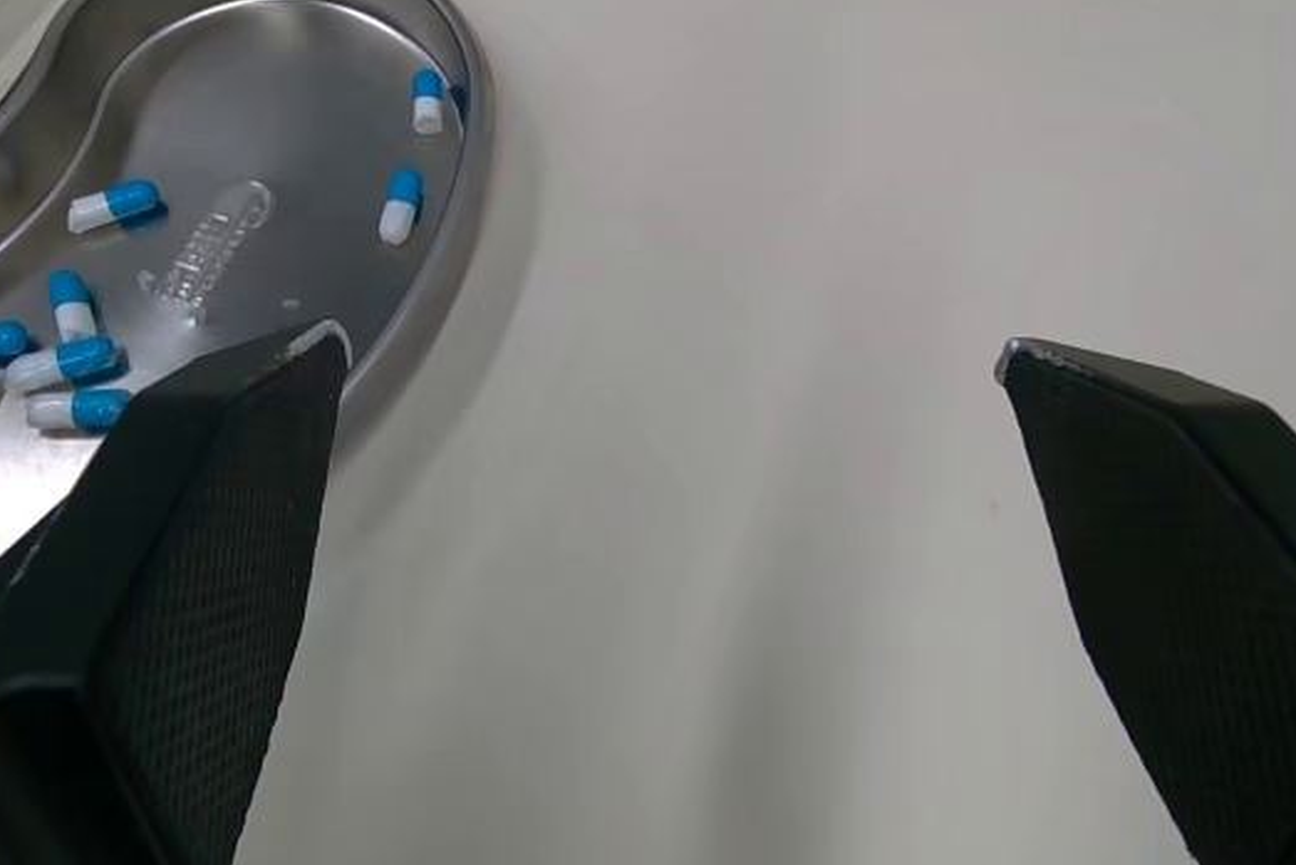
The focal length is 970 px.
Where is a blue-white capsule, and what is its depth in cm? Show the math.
Position in the image: (85, 358)
Edge pixels: (6, 380), (118, 349)
Apparent size = √((118 - 6)² + (380 - 349)²) = 116 px
Physical size ≈ 2.5 cm
Depth = focal length × physical size / apparent size = 970 × 2.5 / 116 = 20.9 cm
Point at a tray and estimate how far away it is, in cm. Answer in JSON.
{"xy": [234, 68], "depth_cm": 25.8}
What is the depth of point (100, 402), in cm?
20.0
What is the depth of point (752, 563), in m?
0.203
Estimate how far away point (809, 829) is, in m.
0.178
